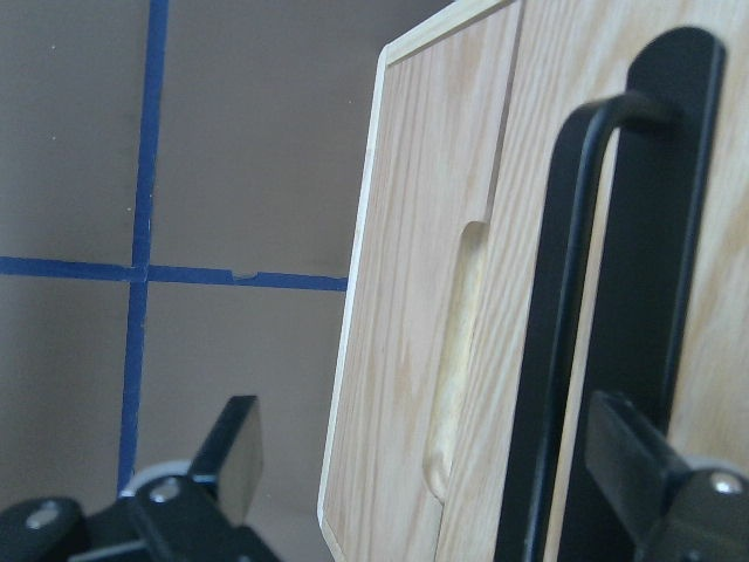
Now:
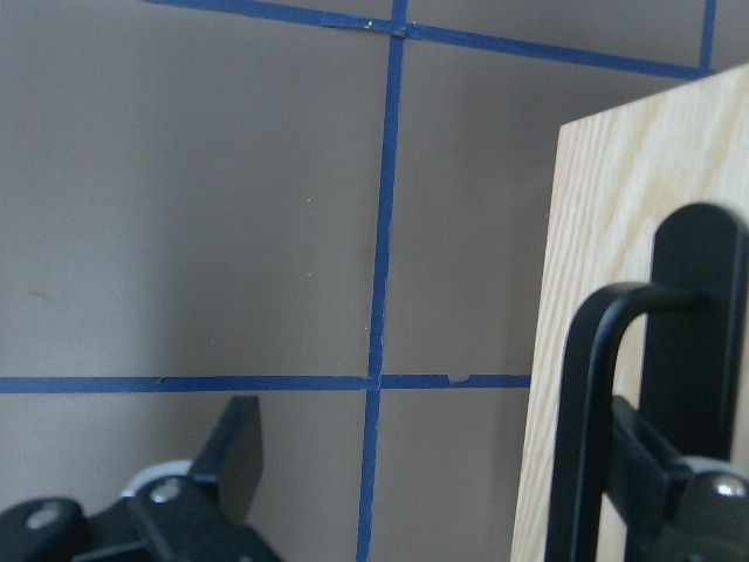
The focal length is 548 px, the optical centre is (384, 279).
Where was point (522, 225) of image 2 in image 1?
[321, 109]
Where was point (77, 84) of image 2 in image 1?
out of view
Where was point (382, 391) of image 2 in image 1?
[149, 284]
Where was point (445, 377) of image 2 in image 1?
[228, 273]
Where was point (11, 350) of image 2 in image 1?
out of view
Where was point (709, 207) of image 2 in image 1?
moved
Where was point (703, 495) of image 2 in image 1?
on the gripper
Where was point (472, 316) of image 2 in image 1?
[260, 206]
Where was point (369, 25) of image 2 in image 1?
out of view
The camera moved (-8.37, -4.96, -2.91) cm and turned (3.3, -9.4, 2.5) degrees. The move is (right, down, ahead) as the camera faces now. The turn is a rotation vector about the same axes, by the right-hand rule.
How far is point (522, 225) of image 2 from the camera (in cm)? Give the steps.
Same point in image 1: (321, 109)
Lens distortion: small
Without the rotation = (321, 109) rotated by (-3.3, 9.4, -2.5) degrees = (405, 145)
Disparity in x = 405 - 522 = -117 px
Pixels from centre = 405 - 384 = 21 px
Depth = (focal length × move right - pixels from centre × move ahead) / disparity = (548 × (-8.37) - 21 × (-2.91)) / (-117) = (-4586.76 - (-61.11)) / (-117) = -4525.65 / (-117) = 38.7 cm
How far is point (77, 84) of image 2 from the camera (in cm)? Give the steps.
Same point in image 1: out of view, so can't triangulate
Depth ≈ 32.0 cm
